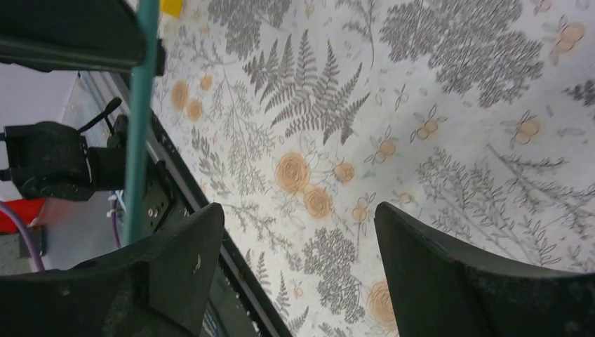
Is the gripper going to be short of the cloth at column 339, row 105 even after moving 200 millimetres in the direction it points? no
How far to the left or right of where the gripper is pointing is the cloth at column 339, row 105? Answer in mm. Roughly 36 millimetres right.
